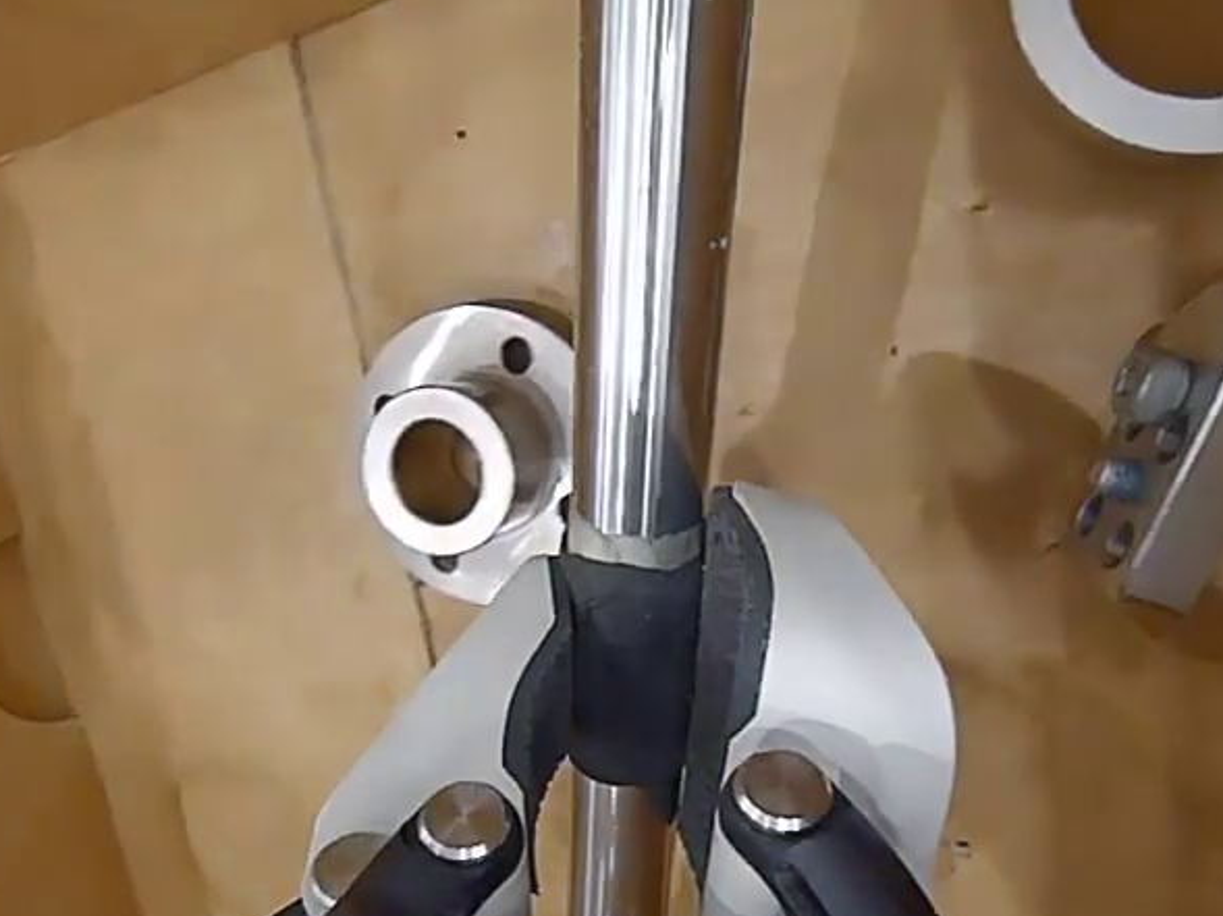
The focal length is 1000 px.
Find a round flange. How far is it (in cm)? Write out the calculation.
Pixel: (466, 401)
Opposite edges: (466, 304), (466, 599)
Size in pixels = 599 − 304 = 295 px
Physical size ≈ 5.4 cm
Depth = focal length × physical size / size in pixels = 1000 × 5.4 / 295 = 18.3 cm
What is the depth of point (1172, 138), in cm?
13.5
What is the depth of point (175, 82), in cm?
20.4
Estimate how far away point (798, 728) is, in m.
0.091
